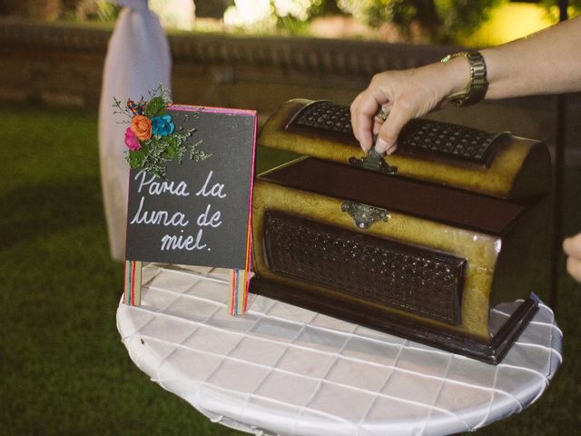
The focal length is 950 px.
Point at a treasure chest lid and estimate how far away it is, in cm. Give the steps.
Pixel: (418, 151)
Edge pixels: (266, 123), (549, 173)
Apparent size = sqrt((549 - 266)**2 + (173 - 123)**2) = 287 px
Real size ~ 33.9 cm
Distance from the camera = focal length * real size / apparent size = 950 * 33.9 / 287 = 112.2 cm
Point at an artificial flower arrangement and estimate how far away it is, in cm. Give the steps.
Pixel: (155, 134)
Edge pixels: (131, 100), (180, 163)
Apparent size = sqrt((180 - 131)**2 + (163 - 100)**2) = 80 px
Real size ~ 9.5 cm
Distance from the camera = focal length * real size / apparent size = 950 * 9.5 / 80 = 112.8 cm
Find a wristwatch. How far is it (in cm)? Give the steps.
Pixel: (475, 80)
Edge pixels: (468, 105), (473, 52)
Apparent size = sqrt((473 - 468)**2 + (105 - 52)**2) = 53 px
Real size ~ 6.8 cm
Distance from the camera = focal length * real size / apparent size = 950 * 6.8 / 53 = 121.9 cm
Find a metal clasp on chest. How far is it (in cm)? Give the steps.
Pixel: (364, 213)
Edge pixels: (341, 208), (388, 219)
Apparent size = sqrt((388 - 341)**2 + (219 - 208)**2) = 48 px
Real size ~ 5.6 cm
Distance from the camera = focal length * real size / apparent size = 950 * 5.6 / 48 = 110.8 cm
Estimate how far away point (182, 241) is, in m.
1.166
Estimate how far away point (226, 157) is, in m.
1.140
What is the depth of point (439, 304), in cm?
109.6
